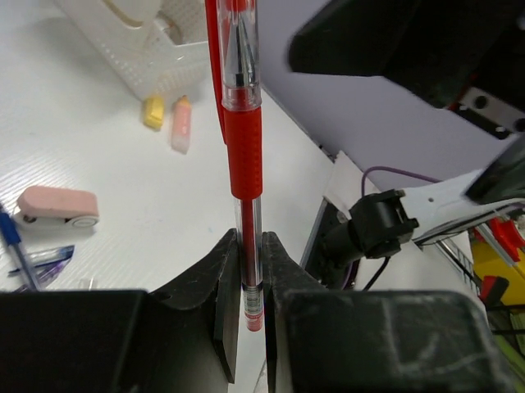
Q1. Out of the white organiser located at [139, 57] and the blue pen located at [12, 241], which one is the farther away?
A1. white organiser

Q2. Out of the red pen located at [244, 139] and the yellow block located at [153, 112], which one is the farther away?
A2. yellow block

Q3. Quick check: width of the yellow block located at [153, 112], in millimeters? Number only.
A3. 27

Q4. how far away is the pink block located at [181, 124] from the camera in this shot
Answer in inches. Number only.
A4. 17

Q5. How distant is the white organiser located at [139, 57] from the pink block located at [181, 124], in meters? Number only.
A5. 0.10

